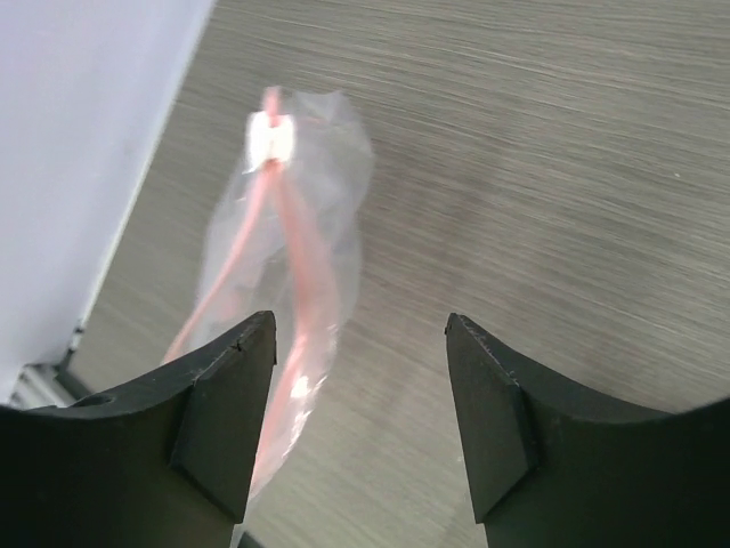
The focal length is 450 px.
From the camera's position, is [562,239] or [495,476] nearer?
[495,476]

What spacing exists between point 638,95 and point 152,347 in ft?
1.74

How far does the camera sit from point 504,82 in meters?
0.37

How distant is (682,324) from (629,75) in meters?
0.19

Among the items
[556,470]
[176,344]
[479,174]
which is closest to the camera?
[556,470]

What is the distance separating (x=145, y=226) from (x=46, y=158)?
13.5cm

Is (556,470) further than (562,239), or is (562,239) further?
(562,239)

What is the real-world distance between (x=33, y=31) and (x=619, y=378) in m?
0.64

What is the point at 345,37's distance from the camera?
0.45 metres

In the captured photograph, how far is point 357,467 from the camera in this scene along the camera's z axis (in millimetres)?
391

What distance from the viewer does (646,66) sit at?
1.086 feet

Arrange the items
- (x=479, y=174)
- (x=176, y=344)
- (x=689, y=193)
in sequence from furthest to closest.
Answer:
1. (x=176, y=344)
2. (x=479, y=174)
3. (x=689, y=193)

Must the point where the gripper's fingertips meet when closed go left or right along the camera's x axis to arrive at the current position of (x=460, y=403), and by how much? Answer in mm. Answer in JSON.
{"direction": "right", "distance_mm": 30}

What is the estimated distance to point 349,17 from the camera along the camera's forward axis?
1.470 ft

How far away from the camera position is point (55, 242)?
56.7 centimetres

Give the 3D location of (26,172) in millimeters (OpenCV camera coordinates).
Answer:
(-392, -116, 509)

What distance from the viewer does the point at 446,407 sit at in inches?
14.37

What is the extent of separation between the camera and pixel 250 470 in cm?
12.1

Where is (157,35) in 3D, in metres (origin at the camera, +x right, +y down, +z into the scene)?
(-0.268, -0.304, 0.567)

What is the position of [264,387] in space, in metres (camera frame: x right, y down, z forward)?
(-0.031, 0.035, 0.136)

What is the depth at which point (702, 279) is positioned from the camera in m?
0.30

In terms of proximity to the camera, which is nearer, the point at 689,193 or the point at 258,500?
the point at 689,193

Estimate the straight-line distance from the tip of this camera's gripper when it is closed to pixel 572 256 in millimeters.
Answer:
249

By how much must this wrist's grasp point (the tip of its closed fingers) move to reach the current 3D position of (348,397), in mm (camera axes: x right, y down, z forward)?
(-14, 94, 253)

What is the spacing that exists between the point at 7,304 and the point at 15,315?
0.068 feet

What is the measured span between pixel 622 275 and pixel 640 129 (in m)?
0.11

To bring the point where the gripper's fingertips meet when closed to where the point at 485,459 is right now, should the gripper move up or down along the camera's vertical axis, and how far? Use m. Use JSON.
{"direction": "down", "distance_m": 0.025}
